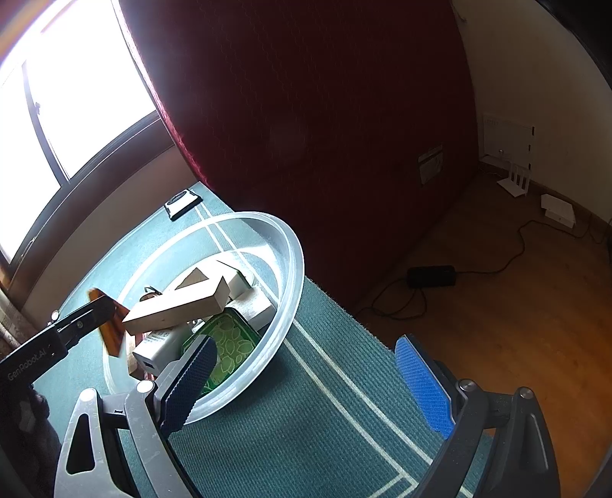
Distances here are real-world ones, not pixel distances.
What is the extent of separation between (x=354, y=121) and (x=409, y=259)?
646 millimetres

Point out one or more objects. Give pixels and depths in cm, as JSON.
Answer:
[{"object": "white charger", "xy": [157, 349], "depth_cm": 12.7}]

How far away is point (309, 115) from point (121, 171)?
1.986 feet

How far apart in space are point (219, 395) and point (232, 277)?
0.093 meters

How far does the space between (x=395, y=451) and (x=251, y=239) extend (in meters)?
0.244

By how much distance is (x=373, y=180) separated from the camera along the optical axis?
2.461ft

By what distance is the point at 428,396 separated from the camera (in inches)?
2.85

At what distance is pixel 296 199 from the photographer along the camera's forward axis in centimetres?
62.4

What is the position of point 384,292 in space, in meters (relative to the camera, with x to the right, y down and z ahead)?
(0.314, 0.094, 0.935)

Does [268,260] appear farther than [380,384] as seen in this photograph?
Yes

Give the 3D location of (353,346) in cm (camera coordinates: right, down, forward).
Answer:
(3.0, 4.9, 14.6)

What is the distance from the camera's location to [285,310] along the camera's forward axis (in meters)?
0.140

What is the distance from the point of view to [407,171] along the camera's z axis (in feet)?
2.707

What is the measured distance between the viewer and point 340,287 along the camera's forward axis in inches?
33.96

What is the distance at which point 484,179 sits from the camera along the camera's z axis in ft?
4.081

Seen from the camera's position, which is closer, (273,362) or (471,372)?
(273,362)

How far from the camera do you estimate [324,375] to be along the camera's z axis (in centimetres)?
13.8

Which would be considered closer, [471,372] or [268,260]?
[268,260]
